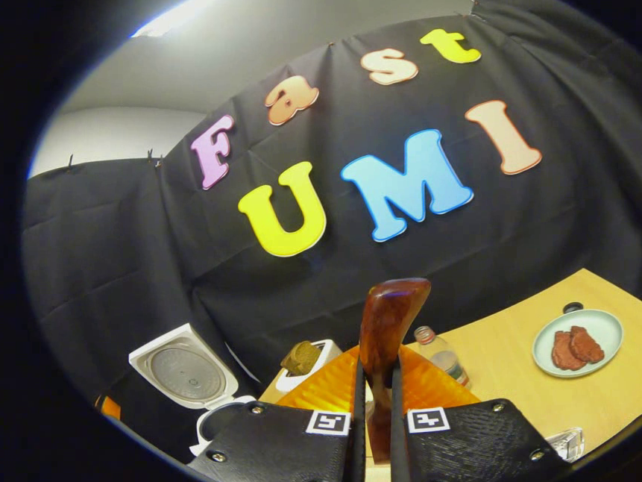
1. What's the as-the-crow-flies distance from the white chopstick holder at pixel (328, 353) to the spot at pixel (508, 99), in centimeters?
~103.7 centimetres
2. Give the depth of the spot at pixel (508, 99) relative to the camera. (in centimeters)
~46.7 centimetres
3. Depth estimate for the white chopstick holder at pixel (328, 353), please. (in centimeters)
~54.7 centimetres
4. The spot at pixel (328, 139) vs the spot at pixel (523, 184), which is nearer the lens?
The spot at pixel (523, 184)
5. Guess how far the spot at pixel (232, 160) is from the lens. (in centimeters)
~89.4 centimetres
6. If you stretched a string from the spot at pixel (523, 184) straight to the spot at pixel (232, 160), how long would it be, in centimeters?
~105.4 centimetres
